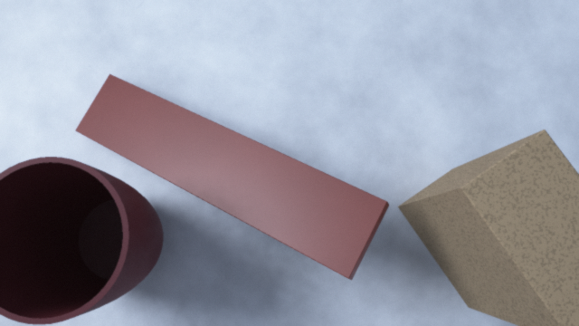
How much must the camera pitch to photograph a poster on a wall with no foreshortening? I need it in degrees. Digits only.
81

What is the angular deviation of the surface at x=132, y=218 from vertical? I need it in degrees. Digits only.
0

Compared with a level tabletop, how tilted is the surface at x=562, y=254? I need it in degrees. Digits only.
0

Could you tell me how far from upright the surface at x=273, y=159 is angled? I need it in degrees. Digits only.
71

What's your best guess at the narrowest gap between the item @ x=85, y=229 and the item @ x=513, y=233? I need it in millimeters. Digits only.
184

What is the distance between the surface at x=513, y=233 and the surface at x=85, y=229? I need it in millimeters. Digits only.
320

